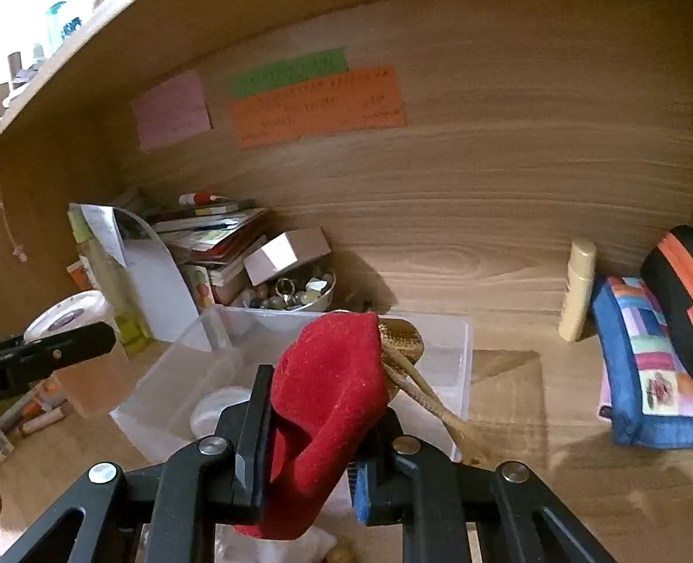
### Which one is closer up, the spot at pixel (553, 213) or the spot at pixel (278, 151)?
The spot at pixel (553, 213).

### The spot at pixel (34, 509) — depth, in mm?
202 mm.

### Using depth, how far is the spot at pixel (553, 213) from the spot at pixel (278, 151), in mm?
307 mm.

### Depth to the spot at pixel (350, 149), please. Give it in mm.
362 mm.

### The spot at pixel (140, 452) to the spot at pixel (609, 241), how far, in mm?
519 mm.

